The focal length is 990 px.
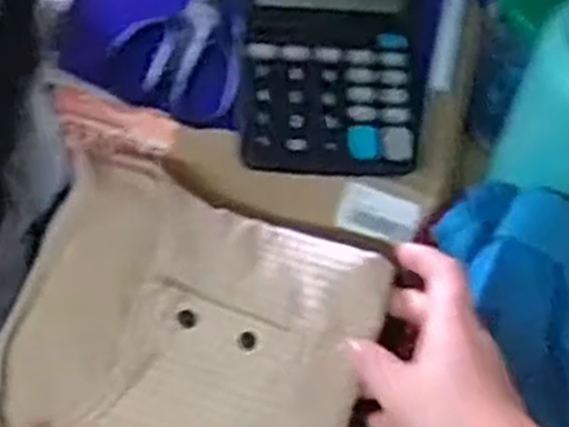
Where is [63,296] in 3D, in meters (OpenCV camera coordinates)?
(-0.127, 0.048, 0.567)

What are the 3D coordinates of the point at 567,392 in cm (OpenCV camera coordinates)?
(16.9, 10.7, 58.1)

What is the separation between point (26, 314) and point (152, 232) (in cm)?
8.8

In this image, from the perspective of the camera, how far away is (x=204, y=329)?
571mm

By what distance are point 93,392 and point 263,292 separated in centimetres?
11.5

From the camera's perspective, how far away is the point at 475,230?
0.590 metres

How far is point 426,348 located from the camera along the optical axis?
0.498m

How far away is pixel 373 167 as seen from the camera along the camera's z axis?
2.080 ft

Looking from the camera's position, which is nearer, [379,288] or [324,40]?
[379,288]

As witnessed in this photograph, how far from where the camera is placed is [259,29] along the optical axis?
663mm

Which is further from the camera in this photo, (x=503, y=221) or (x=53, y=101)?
(x=53, y=101)

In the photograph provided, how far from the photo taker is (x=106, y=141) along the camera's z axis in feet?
2.140

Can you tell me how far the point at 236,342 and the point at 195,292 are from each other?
0.039 m

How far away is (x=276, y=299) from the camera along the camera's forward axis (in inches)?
22.75

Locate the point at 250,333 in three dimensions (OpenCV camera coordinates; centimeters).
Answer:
(-1.9, 7.0, 56.9)

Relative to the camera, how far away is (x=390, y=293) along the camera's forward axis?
588 millimetres

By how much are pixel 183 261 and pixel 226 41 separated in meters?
0.165

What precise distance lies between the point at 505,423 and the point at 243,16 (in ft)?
1.110

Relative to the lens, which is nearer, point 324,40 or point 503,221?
point 503,221

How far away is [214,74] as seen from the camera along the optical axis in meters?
0.658

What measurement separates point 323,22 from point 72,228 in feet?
0.733
